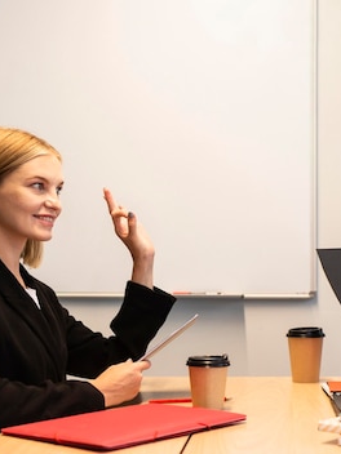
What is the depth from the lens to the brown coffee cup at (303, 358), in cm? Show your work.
Opposite edges: (305, 326), (305, 383)
Real span across the line of sight ≈ 13.2 cm
Apparent span = 383 − 326 = 57 px
Focal length ≈ 830 px
Depth = focal length × real span / apparent span = 830 × 13.2 / 57 = 192.2 cm
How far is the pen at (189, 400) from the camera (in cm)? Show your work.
Opposite edges: (147, 402), (230, 398)
Real span across the line of sight ≈ 17.1 cm
Apparent span = √((230 − 147)² + (402 − 398)²) = 83 px
Depth = focal length × real span / apparent span = 830 × 17.1 / 83 = 171.0 cm
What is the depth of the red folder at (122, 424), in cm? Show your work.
Opposite edges: (1, 431), (245, 416)
Real span across the line of sight ≈ 39.6 cm
Apparent span = √((245 − 1)² + (431 − 416)²) = 244 px
Depth = focal length × real span / apparent span = 830 × 39.6 / 244 = 134.7 cm
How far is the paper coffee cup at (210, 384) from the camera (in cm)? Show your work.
Opposite edges: (209, 354), (209, 408)
Real span across the line of sight ≈ 10.2 cm
Apparent span = 408 − 354 = 54 px
Depth = focal length × real span / apparent span = 830 × 10.2 / 54 = 156.8 cm
